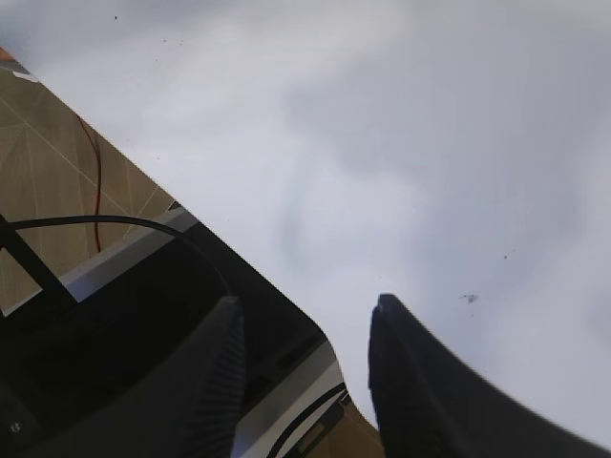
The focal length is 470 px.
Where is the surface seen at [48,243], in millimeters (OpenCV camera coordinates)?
(-748, 96, 1365)

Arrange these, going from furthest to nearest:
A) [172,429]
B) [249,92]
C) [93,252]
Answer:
[93,252], [249,92], [172,429]

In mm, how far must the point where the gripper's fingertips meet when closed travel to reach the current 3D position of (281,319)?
576

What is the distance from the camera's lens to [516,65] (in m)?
0.252

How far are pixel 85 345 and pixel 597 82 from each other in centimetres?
49.4

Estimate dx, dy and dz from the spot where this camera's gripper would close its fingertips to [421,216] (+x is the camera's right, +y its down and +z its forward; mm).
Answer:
(67, -22, 147)

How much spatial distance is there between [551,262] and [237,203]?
183 mm

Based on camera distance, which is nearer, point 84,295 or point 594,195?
point 594,195

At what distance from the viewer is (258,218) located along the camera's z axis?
29.4 centimetres

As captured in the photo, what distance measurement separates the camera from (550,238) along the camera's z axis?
251 mm

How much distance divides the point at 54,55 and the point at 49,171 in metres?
1.173

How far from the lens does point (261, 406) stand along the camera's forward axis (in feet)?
2.280

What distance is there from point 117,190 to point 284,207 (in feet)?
3.654

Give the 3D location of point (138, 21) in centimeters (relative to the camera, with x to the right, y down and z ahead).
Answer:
(-11.1, -12.5, 31.1)

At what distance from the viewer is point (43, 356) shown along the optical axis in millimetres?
388

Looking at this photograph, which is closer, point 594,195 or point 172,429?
point 172,429

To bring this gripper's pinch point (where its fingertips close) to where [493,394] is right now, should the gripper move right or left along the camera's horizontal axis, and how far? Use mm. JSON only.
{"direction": "right", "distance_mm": 31}

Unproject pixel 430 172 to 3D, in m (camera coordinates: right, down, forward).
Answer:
(0.070, -0.022, 0.266)

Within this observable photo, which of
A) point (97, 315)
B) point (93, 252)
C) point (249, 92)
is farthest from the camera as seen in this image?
point (93, 252)

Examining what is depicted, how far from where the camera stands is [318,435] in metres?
0.920

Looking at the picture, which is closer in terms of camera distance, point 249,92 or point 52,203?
point 249,92

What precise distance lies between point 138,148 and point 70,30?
0.098 metres

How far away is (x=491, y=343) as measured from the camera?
261 millimetres

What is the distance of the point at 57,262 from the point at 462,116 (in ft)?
4.515

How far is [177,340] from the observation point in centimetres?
52.1

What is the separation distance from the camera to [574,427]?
0.824 ft

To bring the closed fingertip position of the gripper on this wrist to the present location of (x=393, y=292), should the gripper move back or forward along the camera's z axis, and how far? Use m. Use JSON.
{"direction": "forward", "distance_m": 0.153}
